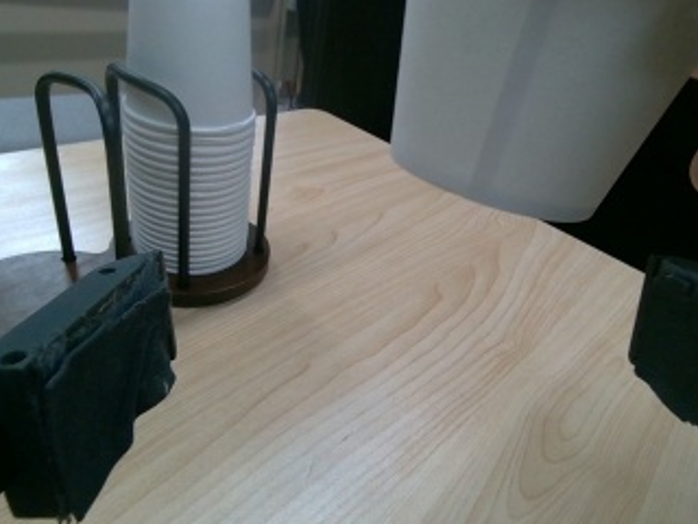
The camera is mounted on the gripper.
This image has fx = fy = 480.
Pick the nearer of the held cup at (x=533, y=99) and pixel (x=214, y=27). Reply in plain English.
The held cup at (x=533, y=99) is closest.
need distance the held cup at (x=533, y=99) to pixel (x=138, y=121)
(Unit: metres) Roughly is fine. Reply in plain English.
Straight line: 0.23 metres.
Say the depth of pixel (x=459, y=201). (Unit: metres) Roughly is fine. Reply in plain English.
Somewhere near 0.50 metres.
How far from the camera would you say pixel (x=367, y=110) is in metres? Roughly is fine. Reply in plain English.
Depth: 1.68 metres.
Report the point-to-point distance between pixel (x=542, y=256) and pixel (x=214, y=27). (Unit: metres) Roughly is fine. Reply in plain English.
Straight line: 0.34 metres.
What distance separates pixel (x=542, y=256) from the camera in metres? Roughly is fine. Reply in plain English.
0.44 metres, roughly.
